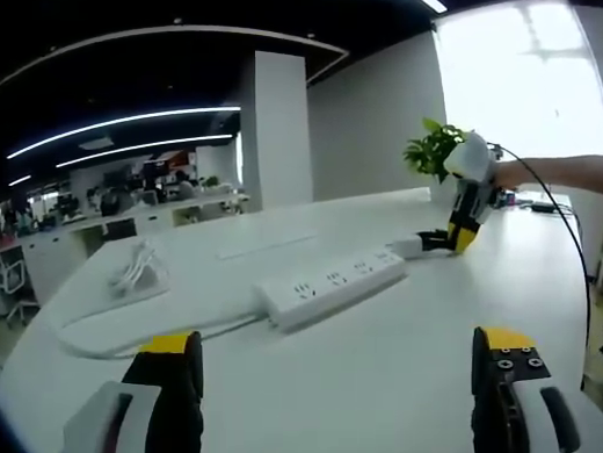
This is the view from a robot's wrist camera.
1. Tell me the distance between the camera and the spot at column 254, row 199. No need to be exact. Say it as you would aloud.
three hundred twenty-one centimetres
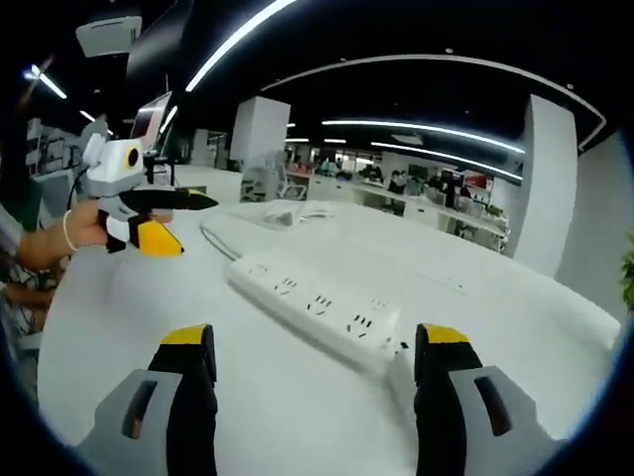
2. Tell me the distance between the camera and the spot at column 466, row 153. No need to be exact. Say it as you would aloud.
three hundred seventy-four centimetres
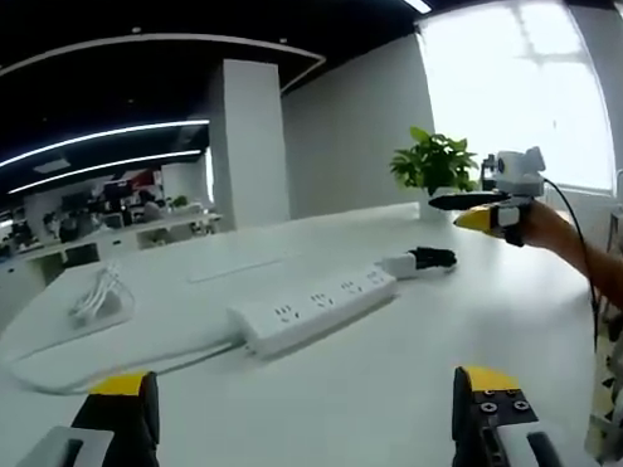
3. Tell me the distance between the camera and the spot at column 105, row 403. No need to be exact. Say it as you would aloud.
six centimetres
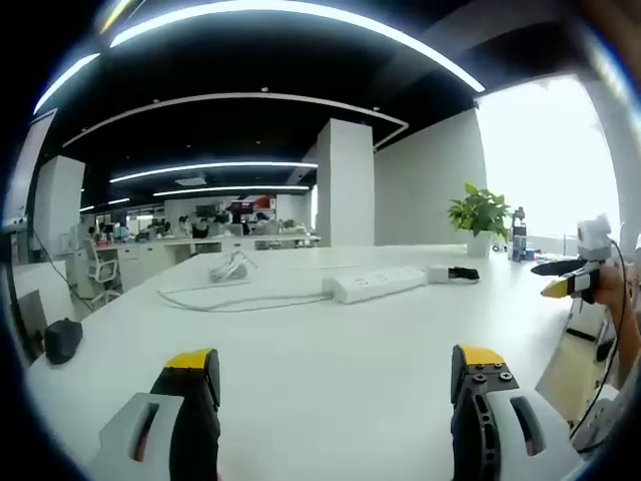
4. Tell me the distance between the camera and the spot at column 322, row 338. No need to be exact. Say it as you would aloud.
twenty-one centimetres
